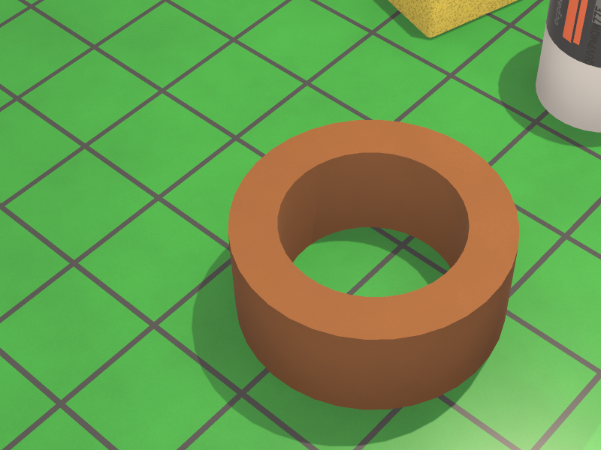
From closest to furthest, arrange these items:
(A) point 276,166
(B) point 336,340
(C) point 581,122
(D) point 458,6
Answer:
1. (B) point 336,340
2. (A) point 276,166
3. (C) point 581,122
4. (D) point 458,6

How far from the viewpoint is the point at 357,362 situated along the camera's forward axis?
1.454ft

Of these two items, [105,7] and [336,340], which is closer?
[336,340]

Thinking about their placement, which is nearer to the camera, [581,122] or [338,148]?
[338,148]

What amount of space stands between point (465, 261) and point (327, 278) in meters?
0.08

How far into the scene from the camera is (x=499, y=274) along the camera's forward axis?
0.45 meters

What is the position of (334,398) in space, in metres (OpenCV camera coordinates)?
(0.013, 0.069, 0.465)

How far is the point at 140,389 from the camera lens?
1.562 feet

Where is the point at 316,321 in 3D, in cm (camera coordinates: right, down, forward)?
(0.6, 3.6, 43.7)

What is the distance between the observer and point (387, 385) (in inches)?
17.88

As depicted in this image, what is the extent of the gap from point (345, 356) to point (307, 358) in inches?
0.68

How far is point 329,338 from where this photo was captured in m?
0.44

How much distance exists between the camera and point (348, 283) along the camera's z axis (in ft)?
1.67

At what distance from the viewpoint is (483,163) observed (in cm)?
48.8

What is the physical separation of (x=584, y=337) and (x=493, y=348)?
0.04 metres

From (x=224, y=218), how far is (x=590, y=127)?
18.1cm

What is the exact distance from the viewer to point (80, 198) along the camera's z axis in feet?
1.79

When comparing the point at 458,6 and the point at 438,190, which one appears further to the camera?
the point at 458,6

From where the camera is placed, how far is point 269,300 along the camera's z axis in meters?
0.44

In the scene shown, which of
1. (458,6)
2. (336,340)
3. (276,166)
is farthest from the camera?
(458,6)

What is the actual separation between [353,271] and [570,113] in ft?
0.45

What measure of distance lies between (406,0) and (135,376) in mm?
254

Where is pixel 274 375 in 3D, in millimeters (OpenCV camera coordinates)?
(-10, 61, 478)
